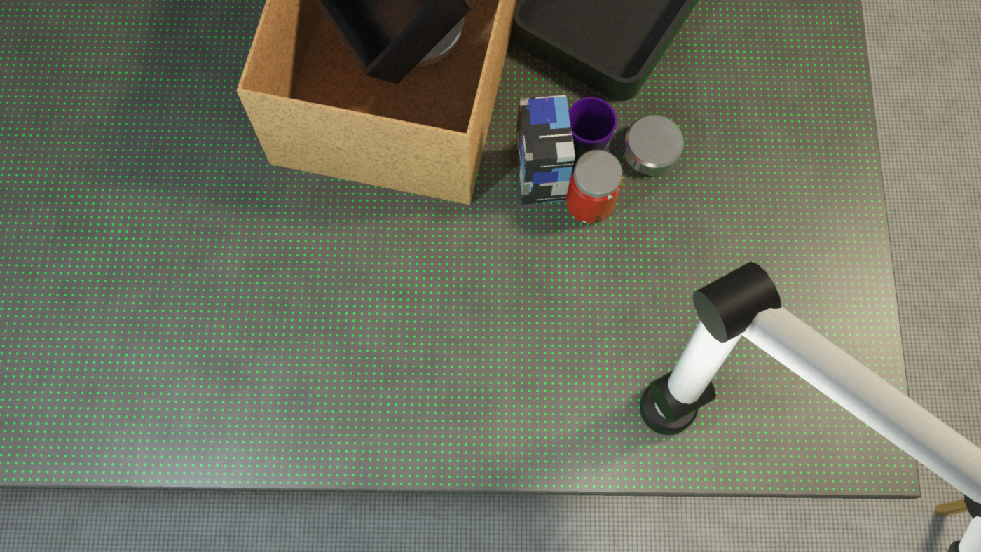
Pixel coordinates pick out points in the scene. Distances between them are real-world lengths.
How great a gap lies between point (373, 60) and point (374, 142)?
0.509ft

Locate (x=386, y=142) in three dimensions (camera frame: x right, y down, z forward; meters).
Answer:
(-0.136, -0.175, 1.339)

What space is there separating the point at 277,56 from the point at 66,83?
36.4cm

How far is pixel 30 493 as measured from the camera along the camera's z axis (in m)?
2.260

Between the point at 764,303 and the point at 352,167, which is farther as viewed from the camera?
the point at 352,167

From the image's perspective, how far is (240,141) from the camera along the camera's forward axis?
1508mm

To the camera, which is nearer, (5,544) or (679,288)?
(679,288)

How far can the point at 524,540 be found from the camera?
88.28 inches

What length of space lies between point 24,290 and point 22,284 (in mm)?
11

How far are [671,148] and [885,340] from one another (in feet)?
1.314

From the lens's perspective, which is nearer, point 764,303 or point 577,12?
point 764,303

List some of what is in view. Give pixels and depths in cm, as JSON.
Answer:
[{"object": "jar", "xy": [594, 186], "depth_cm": 137.4}, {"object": "box", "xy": [544, 148], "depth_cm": 134.2}]

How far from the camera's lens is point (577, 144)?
1427mm

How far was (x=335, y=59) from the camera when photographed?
155.0cm

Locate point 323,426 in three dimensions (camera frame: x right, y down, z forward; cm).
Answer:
(-22.5, 20.2, 137.6)

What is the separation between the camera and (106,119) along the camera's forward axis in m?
1.516

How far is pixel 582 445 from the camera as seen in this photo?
137.3 centimetres

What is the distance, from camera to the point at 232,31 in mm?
1566
